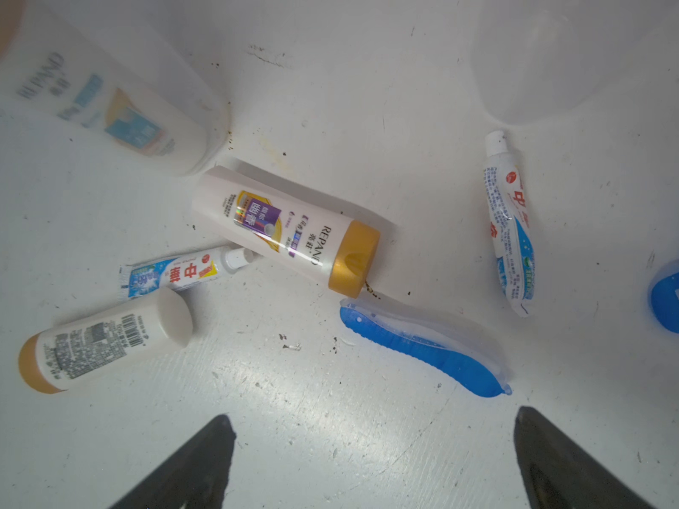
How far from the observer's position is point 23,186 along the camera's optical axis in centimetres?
24.4

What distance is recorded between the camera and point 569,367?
158 millimetres

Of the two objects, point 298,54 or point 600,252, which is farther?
point 298,54

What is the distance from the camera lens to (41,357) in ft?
0.65

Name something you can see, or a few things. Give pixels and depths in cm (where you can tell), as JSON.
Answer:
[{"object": "cup", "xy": [195, 106]}, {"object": "blue toothbrush", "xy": [421, 347], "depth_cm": 16.6}, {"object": "gold-capped tube", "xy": [279, 234], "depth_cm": 17.3}]

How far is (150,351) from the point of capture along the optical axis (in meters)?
0.19

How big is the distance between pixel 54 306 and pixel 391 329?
255mm

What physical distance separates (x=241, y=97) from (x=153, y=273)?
0.13m

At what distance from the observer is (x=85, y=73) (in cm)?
13.2

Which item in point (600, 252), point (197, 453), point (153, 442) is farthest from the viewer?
point (153, 442)

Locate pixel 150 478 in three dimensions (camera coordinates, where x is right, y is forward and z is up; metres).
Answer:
(-0.046, 0.070, -0.051)

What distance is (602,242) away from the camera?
0.16 m

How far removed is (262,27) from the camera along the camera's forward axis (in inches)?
8.52

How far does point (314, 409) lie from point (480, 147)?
191mm

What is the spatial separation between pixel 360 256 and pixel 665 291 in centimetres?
17.3

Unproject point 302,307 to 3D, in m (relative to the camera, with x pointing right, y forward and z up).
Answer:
(-0.024, 0.192, -0.034)

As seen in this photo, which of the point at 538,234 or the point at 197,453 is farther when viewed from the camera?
the point at 538,234

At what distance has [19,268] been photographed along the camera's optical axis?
238mm
